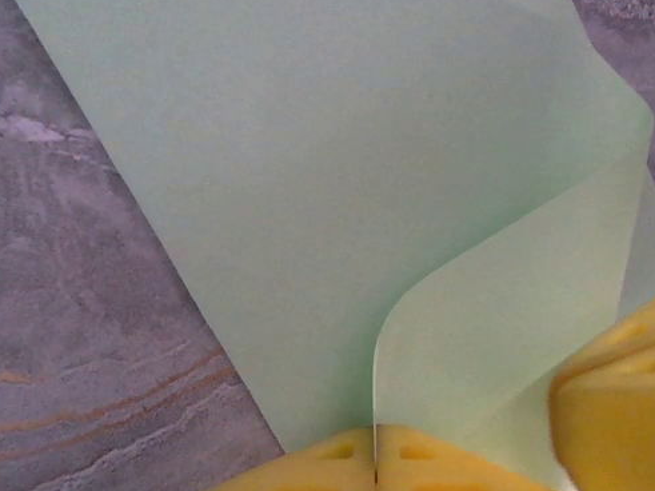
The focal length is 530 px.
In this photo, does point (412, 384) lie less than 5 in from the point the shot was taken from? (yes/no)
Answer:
Yes
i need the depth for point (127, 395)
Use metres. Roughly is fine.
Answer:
Approximately 0.08 m.
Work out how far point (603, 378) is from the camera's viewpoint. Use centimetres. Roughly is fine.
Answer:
Approximately 6 cm.
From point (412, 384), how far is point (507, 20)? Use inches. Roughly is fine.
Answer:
Around 3 in.
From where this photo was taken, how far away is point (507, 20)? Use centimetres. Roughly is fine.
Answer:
Close to 11 cm.
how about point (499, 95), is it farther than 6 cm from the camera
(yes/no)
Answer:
Yes
